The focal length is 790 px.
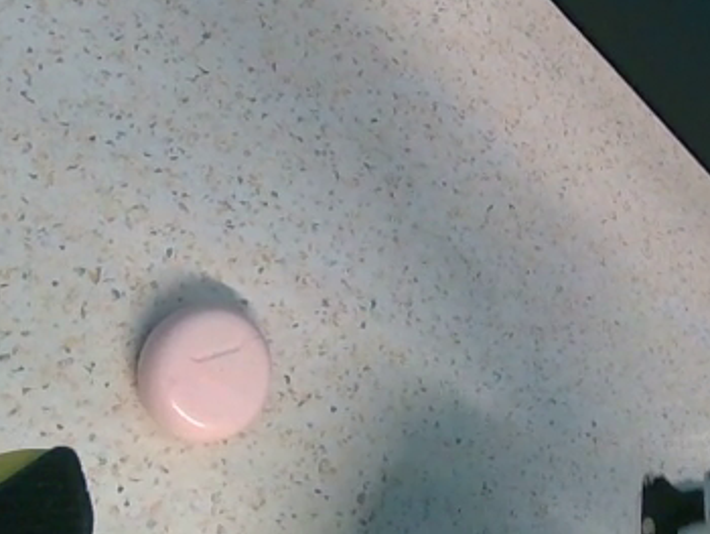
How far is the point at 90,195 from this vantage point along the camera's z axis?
29.7 cm

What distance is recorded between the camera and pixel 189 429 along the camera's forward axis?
28.8 cm

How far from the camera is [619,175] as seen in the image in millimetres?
522

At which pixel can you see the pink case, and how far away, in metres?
[203,368], 0.289 metres

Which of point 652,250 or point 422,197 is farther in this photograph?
point 652,250

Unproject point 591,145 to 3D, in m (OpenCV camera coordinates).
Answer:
(0.157, -0.081, 0.508)

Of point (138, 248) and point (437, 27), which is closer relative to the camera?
point (138, 248)

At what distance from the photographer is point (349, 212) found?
14.57 inches

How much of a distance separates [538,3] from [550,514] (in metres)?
0.318

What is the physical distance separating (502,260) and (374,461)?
137 millimetres

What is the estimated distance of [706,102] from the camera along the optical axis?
0.548 metres

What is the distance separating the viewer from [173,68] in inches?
12.90

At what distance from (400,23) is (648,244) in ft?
0.783

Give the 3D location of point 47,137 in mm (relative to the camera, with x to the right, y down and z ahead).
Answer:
(-108, -47, 292)

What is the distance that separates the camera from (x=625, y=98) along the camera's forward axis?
548mm

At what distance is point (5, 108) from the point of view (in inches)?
11.22

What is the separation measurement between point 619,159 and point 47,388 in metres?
0.393

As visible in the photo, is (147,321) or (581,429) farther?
(581,429)
